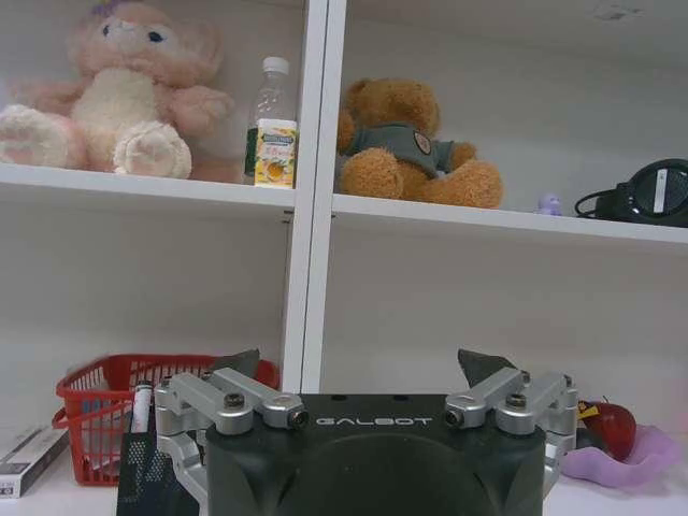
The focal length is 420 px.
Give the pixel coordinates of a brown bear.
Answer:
(414, 145)

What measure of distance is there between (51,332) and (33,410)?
0.381 ft

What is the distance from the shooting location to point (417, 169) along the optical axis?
0.560m

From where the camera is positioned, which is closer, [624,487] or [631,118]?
[624,487]

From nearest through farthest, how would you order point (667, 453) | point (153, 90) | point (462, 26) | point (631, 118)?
1. point (153, 90)
2. point (667, 453)
3. point (462, 26)
4. point (631, 118)

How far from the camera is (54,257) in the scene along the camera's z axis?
0.613 m

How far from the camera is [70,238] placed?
24.24 inches

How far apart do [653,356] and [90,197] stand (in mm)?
934

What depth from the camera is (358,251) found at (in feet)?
2.233

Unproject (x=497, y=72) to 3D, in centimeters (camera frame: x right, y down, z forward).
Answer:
(26.8, -32.0, 71.2)

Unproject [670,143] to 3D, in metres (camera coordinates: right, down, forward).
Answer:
(0.606, -0.215, 0.767)

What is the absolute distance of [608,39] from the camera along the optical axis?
0.681 metres

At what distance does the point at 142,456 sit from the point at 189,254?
327mm

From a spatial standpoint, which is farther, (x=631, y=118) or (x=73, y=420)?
(x=631, y=118)

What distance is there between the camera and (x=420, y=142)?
22.63 inches

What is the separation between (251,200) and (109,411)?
276 mm

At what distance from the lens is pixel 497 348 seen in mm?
721

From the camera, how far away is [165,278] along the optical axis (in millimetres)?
636
